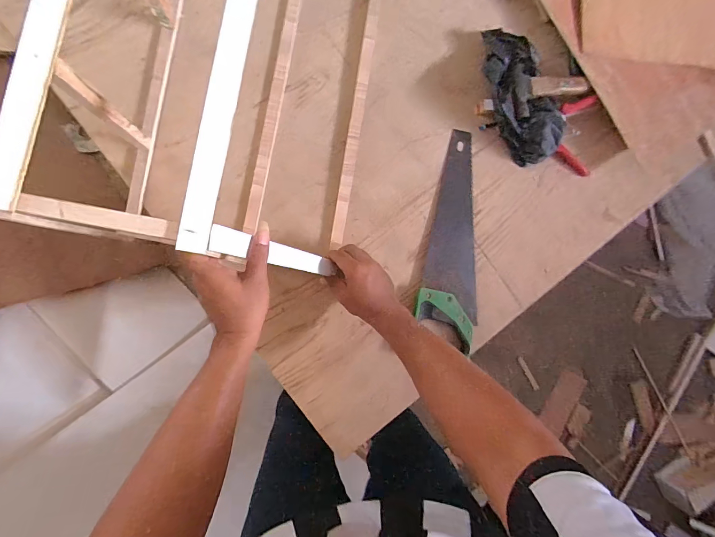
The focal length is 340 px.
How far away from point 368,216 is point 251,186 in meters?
0.20

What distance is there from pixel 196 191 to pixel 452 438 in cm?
39.6

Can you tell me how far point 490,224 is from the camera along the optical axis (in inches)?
25.29

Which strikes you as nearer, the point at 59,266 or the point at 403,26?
the point at 403,26

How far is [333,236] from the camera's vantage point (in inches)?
23.60

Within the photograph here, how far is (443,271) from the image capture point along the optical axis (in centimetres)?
62.3

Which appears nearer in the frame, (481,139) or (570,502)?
(570,502)

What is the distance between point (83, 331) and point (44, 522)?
0.45m

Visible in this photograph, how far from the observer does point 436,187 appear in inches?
24.81

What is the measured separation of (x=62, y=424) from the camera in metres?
0.79

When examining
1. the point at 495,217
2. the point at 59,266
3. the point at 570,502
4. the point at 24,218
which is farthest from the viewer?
the point at 59,266

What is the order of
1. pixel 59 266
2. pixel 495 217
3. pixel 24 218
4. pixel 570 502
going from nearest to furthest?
pixel 570 502, pixel 24 218, pixel 495 217, pixel 59 266

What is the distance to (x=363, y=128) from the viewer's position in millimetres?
609

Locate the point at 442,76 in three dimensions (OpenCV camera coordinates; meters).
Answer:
(0.157, -0.354, 0.637)

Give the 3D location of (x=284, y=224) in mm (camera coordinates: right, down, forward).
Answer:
(-126, -75, 594)

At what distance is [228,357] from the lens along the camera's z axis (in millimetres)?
392

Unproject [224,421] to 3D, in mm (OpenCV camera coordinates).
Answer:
(-145, 167, 376)

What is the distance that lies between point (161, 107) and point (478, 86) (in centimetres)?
55.4

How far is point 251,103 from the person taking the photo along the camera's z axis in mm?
588

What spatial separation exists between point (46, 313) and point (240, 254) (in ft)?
2.83

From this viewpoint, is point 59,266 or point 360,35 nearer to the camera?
point 360,35

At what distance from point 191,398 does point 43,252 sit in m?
0.88

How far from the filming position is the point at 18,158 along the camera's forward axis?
1.116 ft
